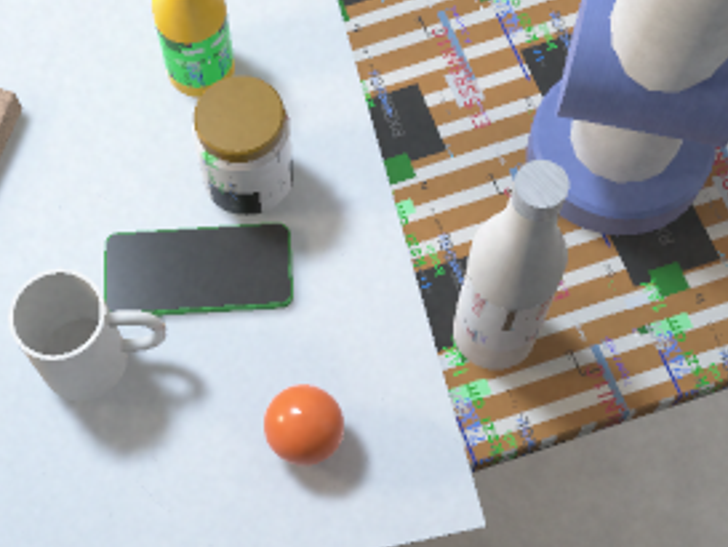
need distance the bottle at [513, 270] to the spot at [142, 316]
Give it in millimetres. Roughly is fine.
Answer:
254 millimetres
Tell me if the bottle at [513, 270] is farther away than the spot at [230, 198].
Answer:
no
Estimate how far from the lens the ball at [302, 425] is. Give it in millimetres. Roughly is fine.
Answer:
816 millimetres
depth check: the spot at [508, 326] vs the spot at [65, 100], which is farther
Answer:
the spot at [65, 100]
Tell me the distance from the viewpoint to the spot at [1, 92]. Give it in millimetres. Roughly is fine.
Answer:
952 millimetres
